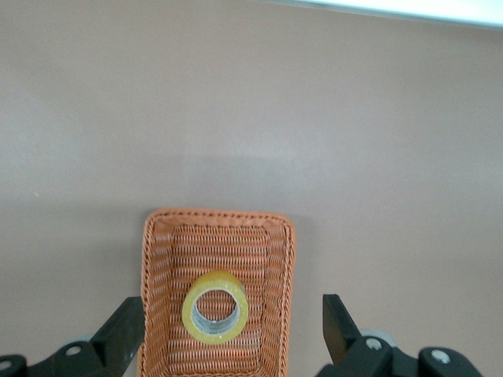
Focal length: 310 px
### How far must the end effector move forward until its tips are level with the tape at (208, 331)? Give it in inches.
13.0 inches

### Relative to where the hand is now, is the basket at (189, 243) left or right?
left

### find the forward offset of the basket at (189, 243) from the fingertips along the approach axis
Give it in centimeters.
37.2 centimeters

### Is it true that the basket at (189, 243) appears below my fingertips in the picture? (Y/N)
N

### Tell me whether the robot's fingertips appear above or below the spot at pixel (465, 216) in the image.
below

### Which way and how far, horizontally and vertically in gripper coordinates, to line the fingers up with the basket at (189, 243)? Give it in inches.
left 3.9 inches, down 3.2 inches

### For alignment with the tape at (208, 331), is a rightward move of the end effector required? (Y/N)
N

